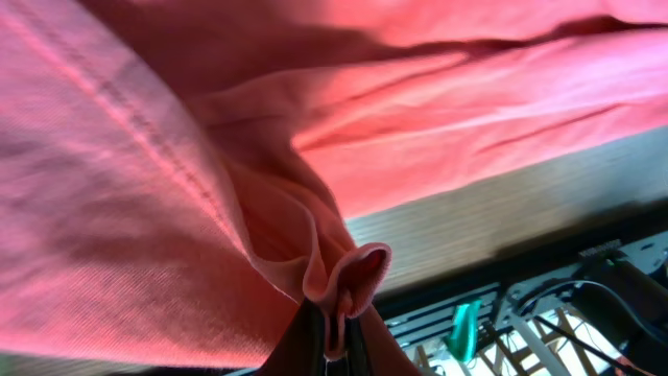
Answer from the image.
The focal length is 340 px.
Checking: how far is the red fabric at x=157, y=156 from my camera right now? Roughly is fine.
I'd estimate 15 centimeters.
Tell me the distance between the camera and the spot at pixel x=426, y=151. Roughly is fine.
Roughly 20 centimeters from the viewpoint.
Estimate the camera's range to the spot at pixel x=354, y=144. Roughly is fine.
18 centimeters, roughly.
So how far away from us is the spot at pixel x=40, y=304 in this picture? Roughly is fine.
16 centimeters.
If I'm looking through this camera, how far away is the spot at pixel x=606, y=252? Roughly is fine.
The camera is 30 centimeters from the spot at pixel x=606, y=252.
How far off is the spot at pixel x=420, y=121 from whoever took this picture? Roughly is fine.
About 19 centimeters.
